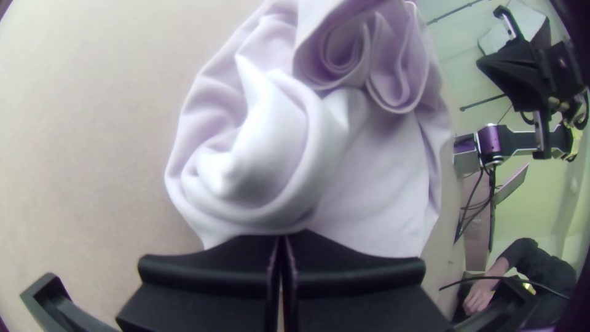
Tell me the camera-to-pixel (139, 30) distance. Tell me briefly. The camera sees pixel (139, 30) at a depth of 8.8 cm.
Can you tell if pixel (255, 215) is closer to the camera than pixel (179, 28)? Yep.
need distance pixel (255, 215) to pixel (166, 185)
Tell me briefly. Pixel (166, 185) lies at a distance from pixel (255, 215) of about 5.0 cm.
